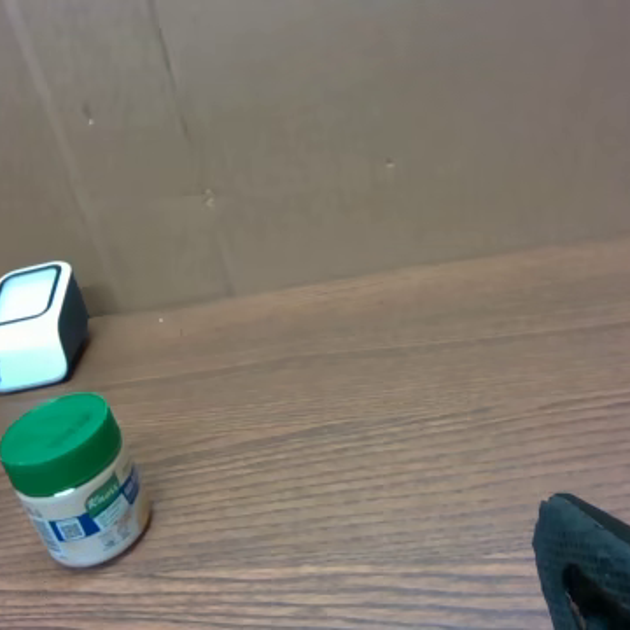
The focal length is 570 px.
- the green-lidded jar located at (67, 462) maximum length: 0.101 m.
- estimated width of the green-lidded jar located at (67, 462): 0.063 m.
- depth reading for the green-lidded jar located at (67, 462): 0.303 m.
